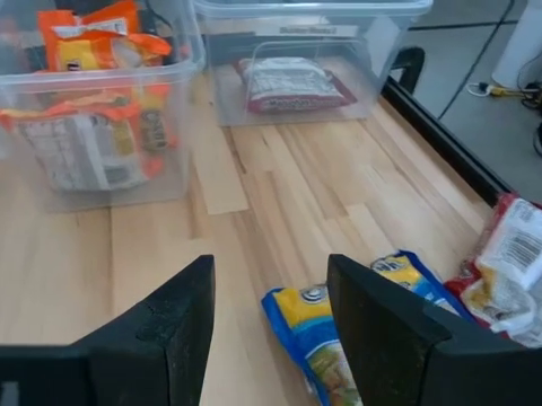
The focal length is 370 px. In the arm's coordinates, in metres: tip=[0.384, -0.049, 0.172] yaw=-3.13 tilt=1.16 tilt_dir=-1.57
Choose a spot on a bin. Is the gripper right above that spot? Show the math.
Bin: at (270, 35)
Where the gripper would land: below the picture
Gap right in the picture ≈ 0.021 m
Gap up in the picture ≈ 0.336 m
Picture right, in the arm's axes = (cos(yaw), sin(yaw)) = (cos(-3.13), sin(-3.13)) = (-1.000, -0.012)
Picture up, in the arm's axes = (-sin(yaw), cos(yaw)) = (0.012, -1.000)
Move = gap right × picture right + gap up × picture up = 0.021 × (-1.000, -0.012) + 0.336 × (0.012, -1.000) = (-0.017, -0.336) m
Goal = tip + move = (0.384, -0.049) + (-0.017, -0.336) = (0.367, -0.385) m
Length of the move = √((-0.017)² + (-0.336)²) = 0.336 m
Lined up (within 0.02 m)? 0.336 ≥ 0.02, so no
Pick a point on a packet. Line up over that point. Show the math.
Packet: at (290, 84)
Where the gripper would land: below the picture
Gap right in the picture ≈ 0.050 m
Gap up in the picture ≈ 0.342 m
Picture right, in the arm's axes = (cos(yaw), sin(yaw)) = (cos(-3.13), sin(-3.13)) = (-1.000, -0.012)
Picture up, in the arm's axes = (-sin(yaw), cos(yaw)) = (0.012, -1.000)
Move = gap right × picture right + gap up × picture up = 0.050 × (-1.000, -0.012) + 0.342 × (0.012, -1.000) = (-0.046, -0.343) m
Goal = tip + move = (0.384, -0.049) + (-0.046, -0.343) = (0.338, -0.392) m
Length of the move = √((-0.046)² + (-0.343)²) = 0.346 m
Lined up to begin with (within 0.02 m)? 0.346 ≥ 0.02, so no
